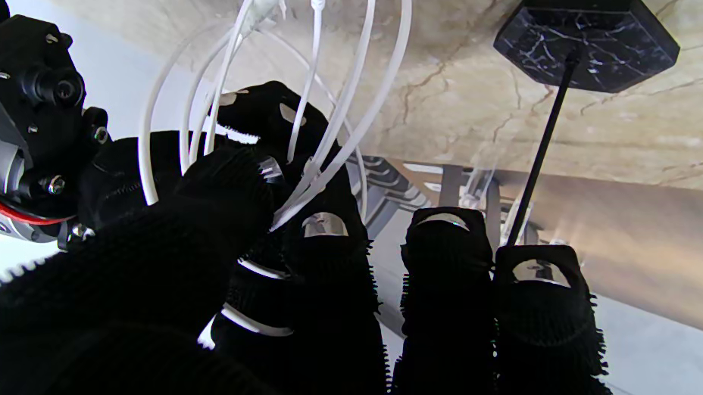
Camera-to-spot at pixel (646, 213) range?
About 464 millimeters
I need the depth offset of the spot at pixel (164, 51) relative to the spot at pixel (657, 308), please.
About 276 millimeters
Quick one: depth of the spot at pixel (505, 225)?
About 619 millimeters
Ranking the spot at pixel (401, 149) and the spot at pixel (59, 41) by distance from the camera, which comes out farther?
The spot at pixel (401, 149)
